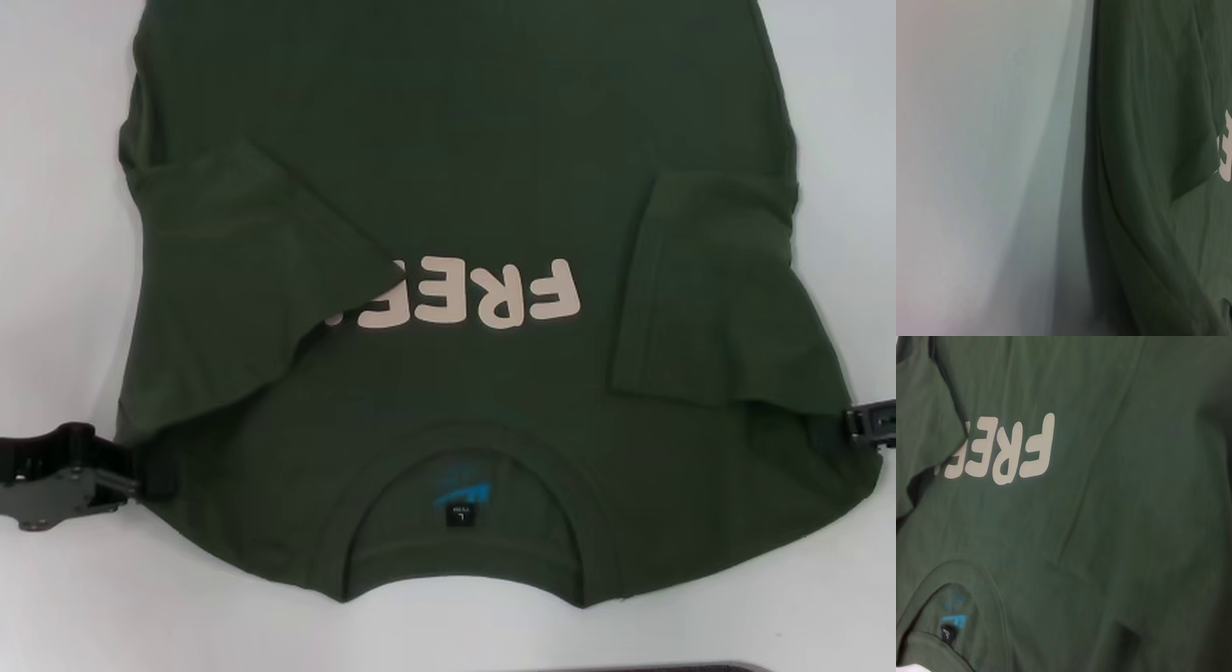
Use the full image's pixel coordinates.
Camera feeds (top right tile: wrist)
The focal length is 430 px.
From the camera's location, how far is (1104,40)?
0.594 ft

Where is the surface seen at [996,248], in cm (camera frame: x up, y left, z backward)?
(-2.6, 2.2, -13.7)

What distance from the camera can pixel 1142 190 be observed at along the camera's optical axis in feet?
0.626

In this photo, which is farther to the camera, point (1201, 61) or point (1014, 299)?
point (1201, 61)

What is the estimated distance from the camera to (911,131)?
4.40 inches

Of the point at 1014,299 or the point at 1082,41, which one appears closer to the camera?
the point at 1014,299

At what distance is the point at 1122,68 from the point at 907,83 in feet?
0.327

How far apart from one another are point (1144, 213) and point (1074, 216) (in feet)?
0.109

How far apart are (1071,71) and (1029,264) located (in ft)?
0.249

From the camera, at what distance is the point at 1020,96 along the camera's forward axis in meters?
0.146

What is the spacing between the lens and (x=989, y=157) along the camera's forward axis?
13.4cm

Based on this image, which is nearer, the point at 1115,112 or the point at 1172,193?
the point at 1115,112

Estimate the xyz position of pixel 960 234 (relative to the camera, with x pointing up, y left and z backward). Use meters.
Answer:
(-0.019, 0.030, -0.125)

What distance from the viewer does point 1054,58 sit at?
160 mm

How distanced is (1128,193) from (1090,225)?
0.84 inches

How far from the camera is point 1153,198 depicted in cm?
21.3

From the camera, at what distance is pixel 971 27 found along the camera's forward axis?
0.127 m
